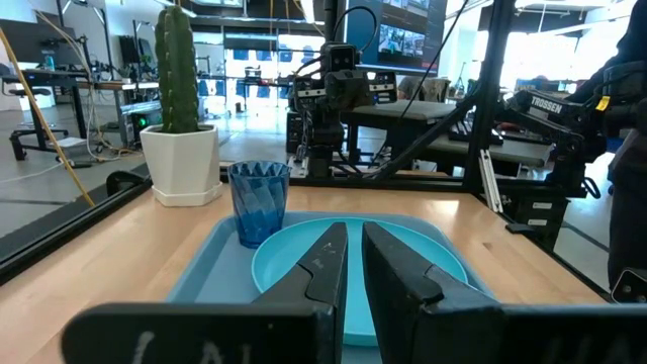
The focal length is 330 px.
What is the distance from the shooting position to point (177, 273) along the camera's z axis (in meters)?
0.412

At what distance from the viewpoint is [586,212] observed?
9.876 ft

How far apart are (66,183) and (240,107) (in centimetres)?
266.5

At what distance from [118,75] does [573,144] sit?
5.511 meters

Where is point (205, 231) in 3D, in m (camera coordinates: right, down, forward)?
(-0.194, 0.074, 0.526)

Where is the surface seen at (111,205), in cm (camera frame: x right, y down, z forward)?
(-37.8, 3.7, 57.1)

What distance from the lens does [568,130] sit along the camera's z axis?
739mm

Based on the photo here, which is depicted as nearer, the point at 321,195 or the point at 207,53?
the point at 321,195

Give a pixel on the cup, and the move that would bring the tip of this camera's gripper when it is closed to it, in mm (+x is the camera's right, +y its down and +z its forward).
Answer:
(259, 202), offset (-98, 5, 325)

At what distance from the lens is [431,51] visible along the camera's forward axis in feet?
4.741

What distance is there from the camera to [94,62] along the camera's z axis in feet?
12.868

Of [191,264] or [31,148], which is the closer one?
[191,264]

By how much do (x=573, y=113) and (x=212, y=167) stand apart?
0.784m

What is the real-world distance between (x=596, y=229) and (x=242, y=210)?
3259 millimetres

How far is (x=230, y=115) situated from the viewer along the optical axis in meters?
5.225

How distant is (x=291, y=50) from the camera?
5.029 meters

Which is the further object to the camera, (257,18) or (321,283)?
(257,18)

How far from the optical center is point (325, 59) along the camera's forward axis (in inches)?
23.99
